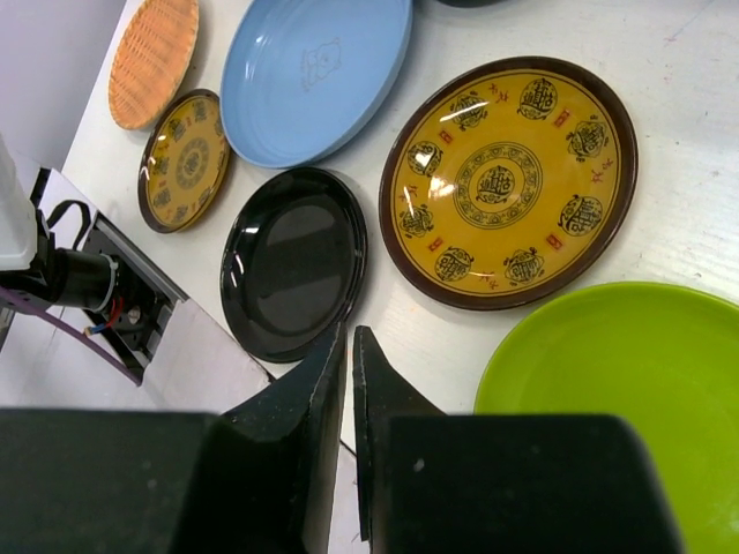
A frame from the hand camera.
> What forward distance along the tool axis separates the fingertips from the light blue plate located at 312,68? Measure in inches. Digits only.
11.9
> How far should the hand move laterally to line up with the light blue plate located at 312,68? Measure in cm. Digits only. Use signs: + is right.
-4.5
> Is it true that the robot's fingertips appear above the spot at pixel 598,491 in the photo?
Yes
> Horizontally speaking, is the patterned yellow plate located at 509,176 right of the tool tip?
Yes
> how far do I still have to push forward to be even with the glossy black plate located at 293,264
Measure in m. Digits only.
0.156
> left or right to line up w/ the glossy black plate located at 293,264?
left
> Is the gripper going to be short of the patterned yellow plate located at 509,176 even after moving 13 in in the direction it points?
No
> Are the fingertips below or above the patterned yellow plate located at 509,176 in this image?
Below
